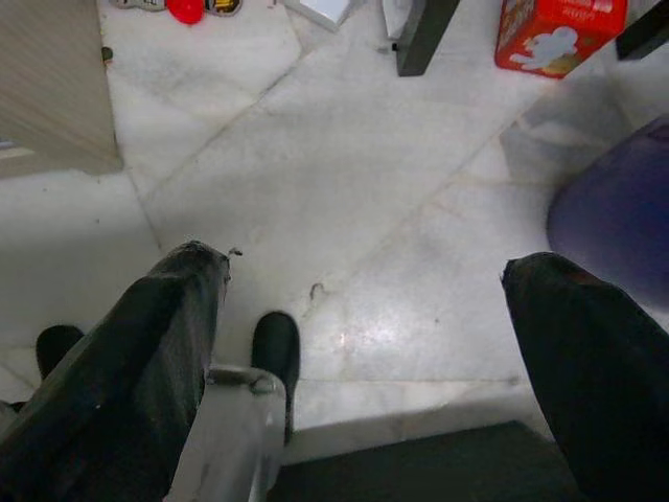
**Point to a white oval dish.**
not in this picture

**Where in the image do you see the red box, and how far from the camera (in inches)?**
(560, 37), 23 in

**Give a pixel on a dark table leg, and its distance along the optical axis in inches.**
(423, 37), 22 in

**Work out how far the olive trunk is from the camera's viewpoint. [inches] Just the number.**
no olive trunk visible

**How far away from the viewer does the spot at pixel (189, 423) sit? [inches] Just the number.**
3

